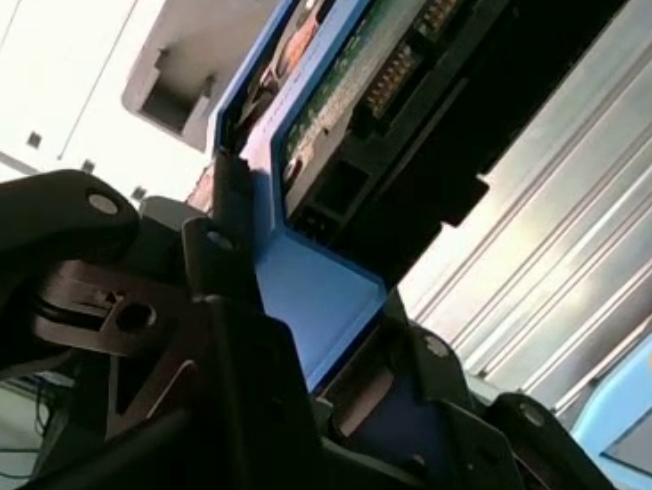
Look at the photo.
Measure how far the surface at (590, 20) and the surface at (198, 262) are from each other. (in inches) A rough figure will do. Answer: 3 inches
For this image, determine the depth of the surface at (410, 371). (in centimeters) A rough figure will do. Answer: 12 centimeters
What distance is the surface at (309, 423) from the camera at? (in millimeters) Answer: 82 millimeters
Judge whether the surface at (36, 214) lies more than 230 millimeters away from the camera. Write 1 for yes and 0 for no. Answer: 0
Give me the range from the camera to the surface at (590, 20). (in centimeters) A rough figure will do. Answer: 12 centimeters
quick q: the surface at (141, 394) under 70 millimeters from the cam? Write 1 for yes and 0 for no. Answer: 0
